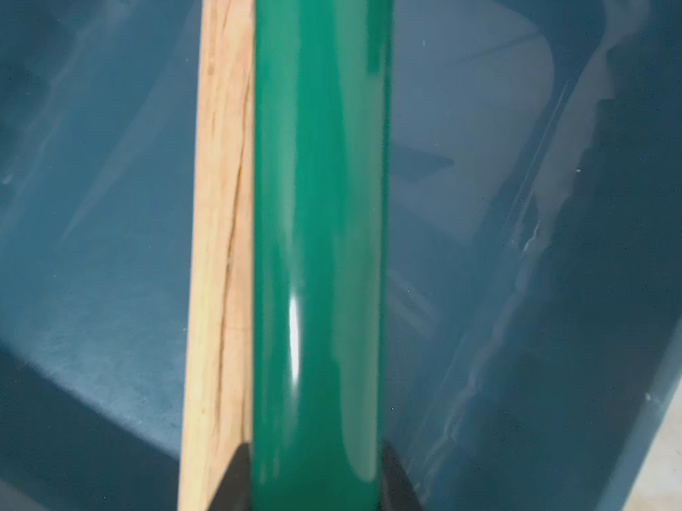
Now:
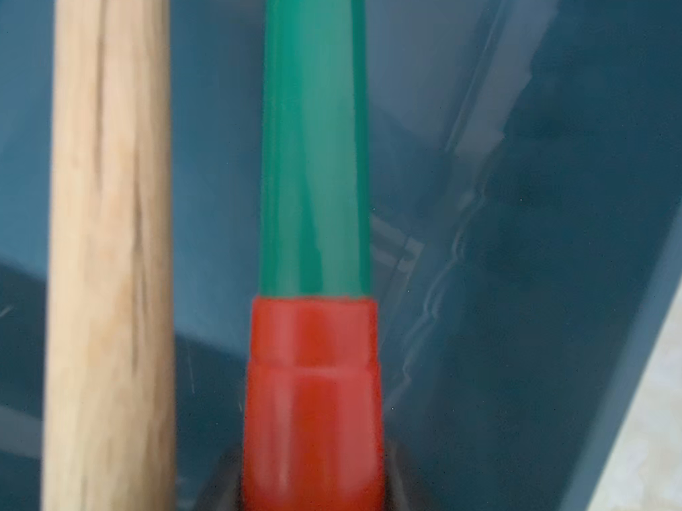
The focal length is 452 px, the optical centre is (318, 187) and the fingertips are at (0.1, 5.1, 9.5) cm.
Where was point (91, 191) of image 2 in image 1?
[212, 432]
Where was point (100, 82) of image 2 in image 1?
[221, 352]
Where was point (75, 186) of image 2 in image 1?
[202, 427]
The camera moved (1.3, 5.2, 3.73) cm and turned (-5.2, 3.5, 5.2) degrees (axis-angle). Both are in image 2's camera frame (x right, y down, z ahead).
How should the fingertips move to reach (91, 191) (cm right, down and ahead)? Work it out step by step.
In image 1: (212, 432)
Lens distortion: small, but non-square pixels can throw off triangulation
Depth ≈ 8.2 cm
Right of the camera = (x - centre x) × depth / focal length = (91 - 318) × 8.2 / 452 = -4.1 cm
Down from the camera = (y - centre y) × depth / focal length = (191 - 187) × 8.2 / 452 = 0.1 cm
Offset = (right, down, depth) - fingertips = (-4.1, 0.1, 8.2) - (0.1, 5.1, 9.5) = (-4.2, -5.0, -1.3) cm
Would the fingertips close on that exact spot? no
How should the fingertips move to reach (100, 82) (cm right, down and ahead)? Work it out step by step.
In image 1: (221, 352)
Lens distortion: small, but non-square pixels can throw off triangulation
Depth ≈ 8.4 cm
Right of the camera ≈ -4.1 cm
Down from the camera ≈ -1.8 cm
Offset = (right, down, depth) - fingertips = (-4.1, -1.8, 8.4) - (0.1, 5.1, 9.5) = (-4.2, -6.9, -1.1) cm
Would the fingertips close on that exact spot? no
